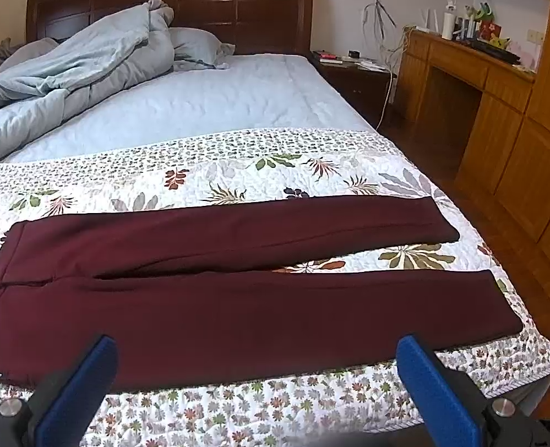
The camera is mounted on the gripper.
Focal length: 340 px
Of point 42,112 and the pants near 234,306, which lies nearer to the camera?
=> the pants near 234,306
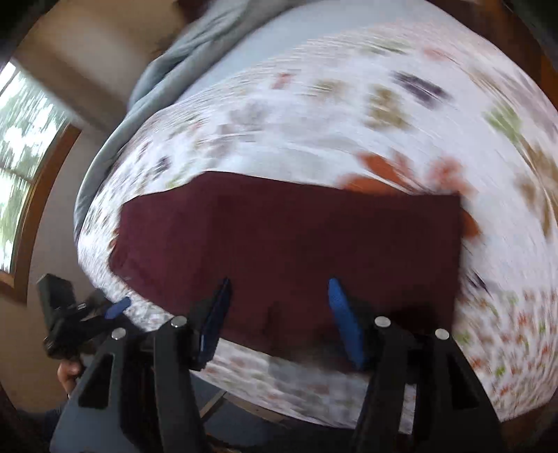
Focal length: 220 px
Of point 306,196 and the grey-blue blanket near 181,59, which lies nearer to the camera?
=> point 306,196
